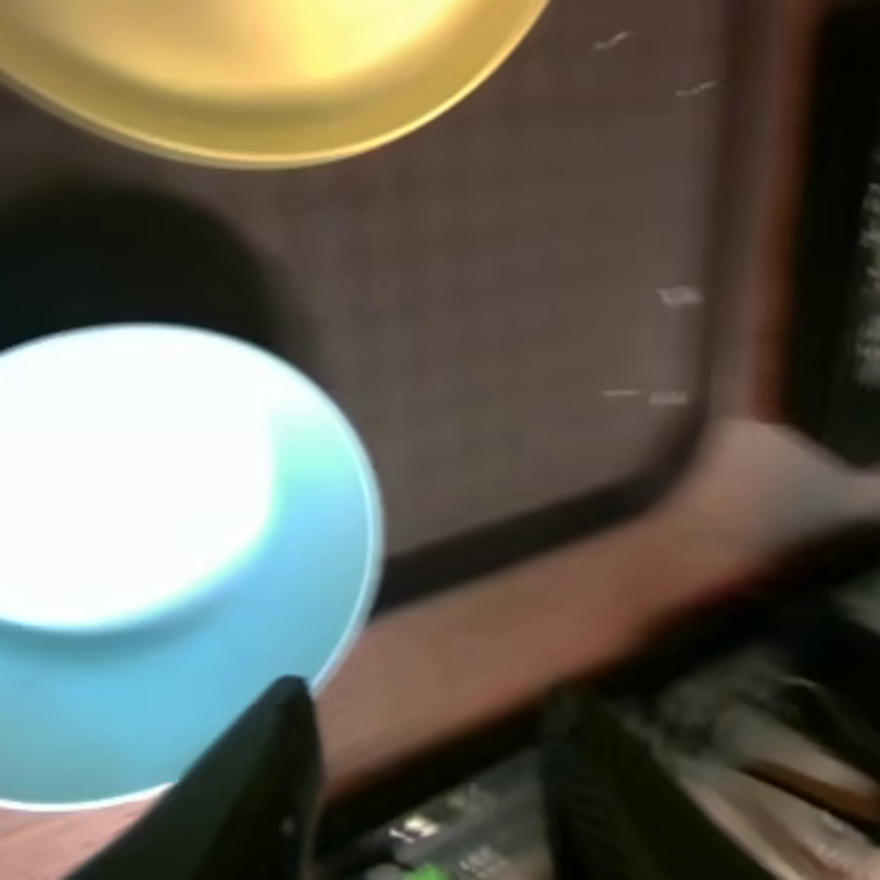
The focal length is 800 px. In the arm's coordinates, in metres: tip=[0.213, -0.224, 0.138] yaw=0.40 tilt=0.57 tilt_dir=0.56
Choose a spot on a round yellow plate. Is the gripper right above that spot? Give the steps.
Round yellow plate: pixel (253, 84)
Going straight down, the gripper lands at: (122, 401)
Offset right in the image ≈ 0.039 m
Offset up in the image ≈ 0.078 m
Image right, in the arm's axes = (cos(yaw), sin(yaw)) = (cos(0.40), sin(0.40)) = (0.921, 0.389)
Image up, in the arm's axes = (-sin(yaw), cos(yaw)) = (-0.389, 0.921)
Move = offset right × image right + offset up × image up = 0.039 × (0.921, 0.389) + 0.078 × (-0.389, 0.921) = (0.006, 0.087) m
Target = tip + move = (0.213, -0.224) + (0.006, 0.087) = (0.219, -0.137) m
Length of the move = √(0.006² + 0.087²) = 0.087 m
Lined up (within 0.02 m)? 0.087 ≥ 0.02, so no
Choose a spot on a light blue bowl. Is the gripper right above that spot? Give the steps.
Light blue bowl: pixel (35, 710)
Going straight down, the gripper lands at: (122, 401)
Offset right in the image ≈ -0.035 m
Offset up in the image ≈ -0.076 m
Image right, in the arm's axes = (cos(yaw), sin(yaw)) = (cos(0.40), sin(0.40)) = (0.921, 0.389)
Image up, in the arm's axes = (-sin(yaw), cos(yaw)) = (-0.389, 0.921)
Move = offset right × image right + offset up × image up = -0.035 × (0.921, 0.389) + (-0.076) × (-0.389, 0.921) = (-0.003, -0.084) m
Target = tip + move = (0.213, -0.224) + (-0.003, -0.084) = (0.210, -0.308) m
Length of the move = √((-0.003)² + (-0.084)²) = 0.084 m
Lined up (within 0.02 m)? 0.084 ≥ 0.02, so no
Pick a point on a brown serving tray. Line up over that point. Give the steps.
Brown serving tray: pixel (487, 257)
Going straight down, the gripper lands at: (122, 401)
Offset right in the image ≈ 0.115 m
Offset up in the image ≈ 0.030 m
Image right, in the arm's axes = (cos(yaw), sin(yaw)) = (cos(0.40), sin(0.40)) = (0.921, 0.389)
Image up, in the arm's axes = (-sin(yaw), cos(yaw)) = (-0.389, 0.921)
Move = offset right × image right + offset up × image up = 0.115 × (0.921, 0.389) + 0.030 × (-0.389, 0.921) = (0.094, 0.072) m
Target = tip + move = (0.213, -0.224) + (0.094, 0.072) = (0.307, -0.152) m
Length of the move = √(0.094² + 0.072²) = 0.118 m
Lined up before moving (within 0.02 m)? 0.118 ≥ 0.02, so no
